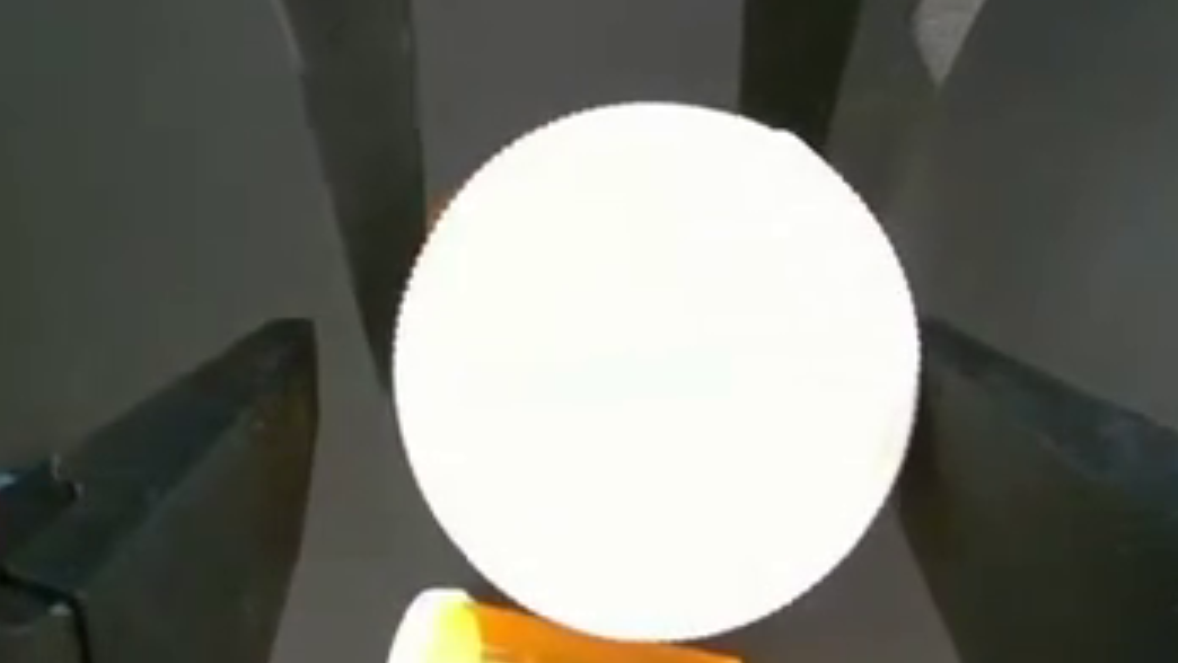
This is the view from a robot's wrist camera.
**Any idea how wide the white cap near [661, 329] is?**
Around 0.04 meters

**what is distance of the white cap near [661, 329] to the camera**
Around 0.09 meters

